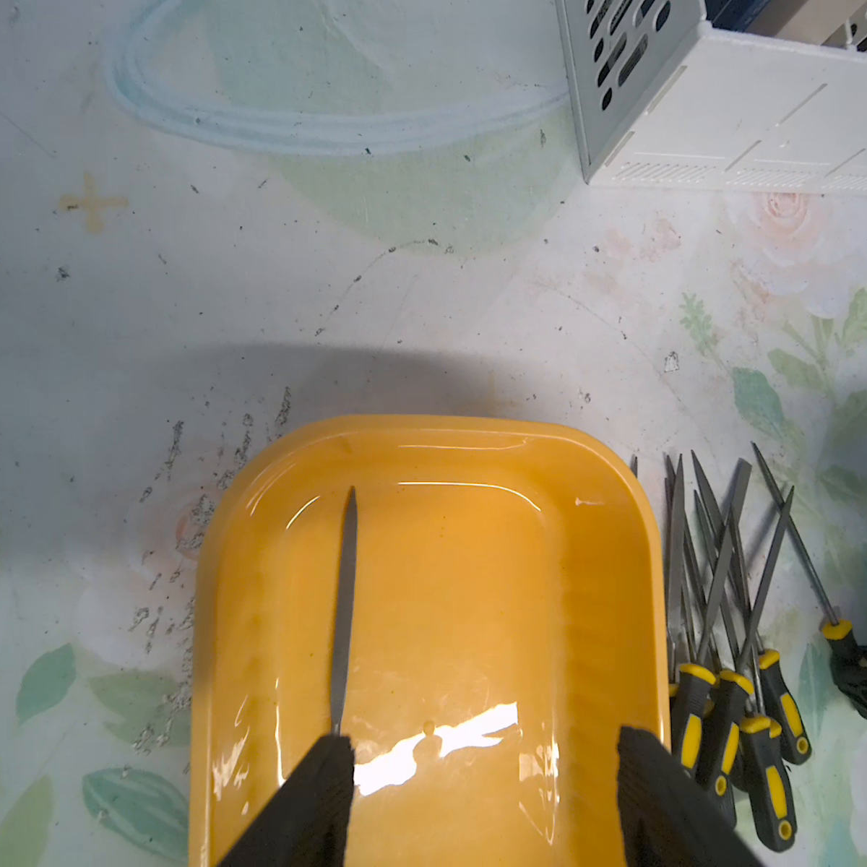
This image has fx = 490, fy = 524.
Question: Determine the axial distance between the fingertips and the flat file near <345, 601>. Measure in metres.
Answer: 0.105 meters

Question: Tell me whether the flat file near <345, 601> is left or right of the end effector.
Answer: left

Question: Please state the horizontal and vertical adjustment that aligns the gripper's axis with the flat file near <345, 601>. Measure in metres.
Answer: 0.061 meters to the left; 0.060 meters down

